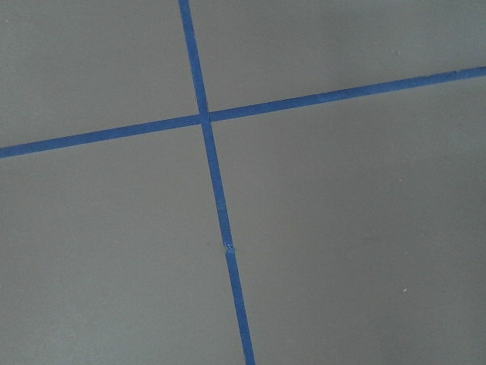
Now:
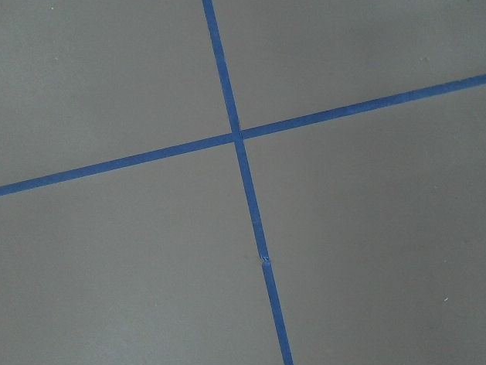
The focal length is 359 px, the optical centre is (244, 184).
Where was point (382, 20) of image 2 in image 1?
[356, 9]
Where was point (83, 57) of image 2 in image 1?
[38, 21]
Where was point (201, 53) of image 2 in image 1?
[169, 27]
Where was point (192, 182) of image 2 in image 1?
[154, 164]
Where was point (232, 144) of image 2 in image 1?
[199, 126]
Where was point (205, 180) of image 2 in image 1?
[169, 163]
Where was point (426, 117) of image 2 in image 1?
[394, 109]
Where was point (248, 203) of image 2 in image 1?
[213, 189]
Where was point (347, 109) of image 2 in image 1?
[318, 97]
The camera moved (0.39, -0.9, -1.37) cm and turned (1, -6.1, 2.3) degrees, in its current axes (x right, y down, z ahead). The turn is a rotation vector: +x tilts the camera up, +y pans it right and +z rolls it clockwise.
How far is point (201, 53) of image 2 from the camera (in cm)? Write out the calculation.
Same point in image 1: (169, 27)
Lens distortion: small
Without the rotation = (169, 27) rotated by (-1, 6.1, -2.3) degrees = (203, 39)
Disparity in y = 39 − 53 = -14 px
Pixels from centre = 39 − 184 = -145 px
Depth = (focal length × move down − pixels from centre × move ahead) / disparity = (359 × (-0.9) − (-145) × (-1.37)) / (-14) = (-323.1 − 198.65) / (-14) = -521.75 / (-14) = 37.3 cm
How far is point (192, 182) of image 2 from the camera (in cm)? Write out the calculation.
Same point in image 1: (154, 164)
Lens distortion: small
Without the rotation = (154, 164) rotated by (-1, 6.1, -2.3) degrees = (193, 173)
Disparity in y = 173 − 182 = -9 px, too small to triangulate
Depth by eye ≈ 38.8 cm
